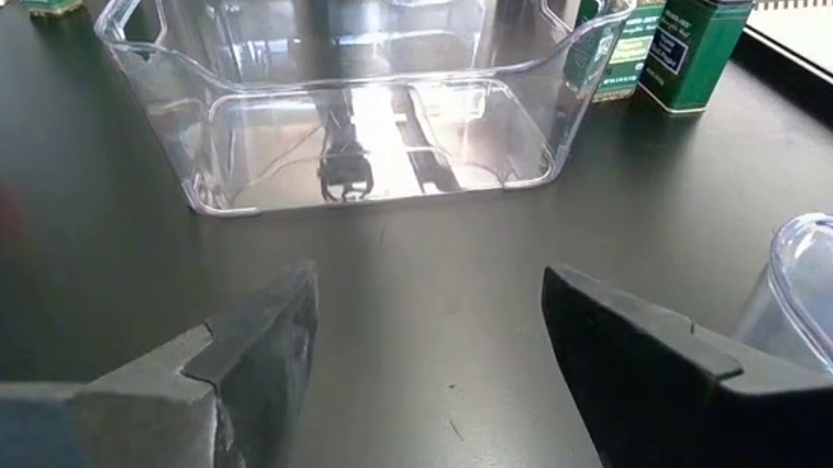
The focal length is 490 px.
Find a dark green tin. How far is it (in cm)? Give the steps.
Location: (709, 8)
Edges: (657, 28), (726, 61)
Size in pixels = sqrt((726 - 657)**2 + (61 - 28)**2) = 76 px
Physical size ~ 5.2 cm
Distance = focal length * physical size / size in pixels = 490 * 5.2 / 76 = 33.5 cm
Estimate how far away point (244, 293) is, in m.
0.25
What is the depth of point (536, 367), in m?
0.21
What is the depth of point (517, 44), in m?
0.36
